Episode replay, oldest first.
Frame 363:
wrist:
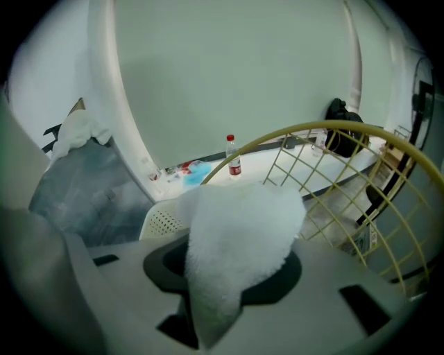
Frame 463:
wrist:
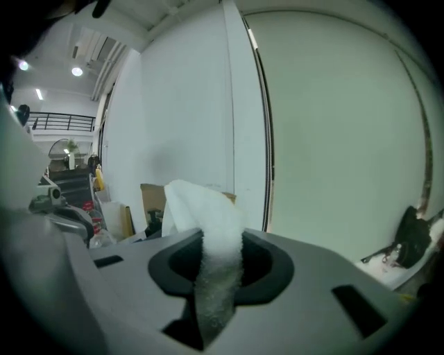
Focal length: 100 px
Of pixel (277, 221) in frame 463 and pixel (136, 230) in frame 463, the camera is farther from pixel (136, 230) in frame 463.
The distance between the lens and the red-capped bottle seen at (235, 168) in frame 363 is 497 mm.
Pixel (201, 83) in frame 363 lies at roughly 367 mm from the camera.
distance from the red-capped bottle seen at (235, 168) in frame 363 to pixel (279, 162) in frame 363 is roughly 315 mm
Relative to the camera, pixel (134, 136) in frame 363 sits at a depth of 398 mm.
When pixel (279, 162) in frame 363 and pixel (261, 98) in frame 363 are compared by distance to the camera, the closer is pixel (261, 98) in frame 363.
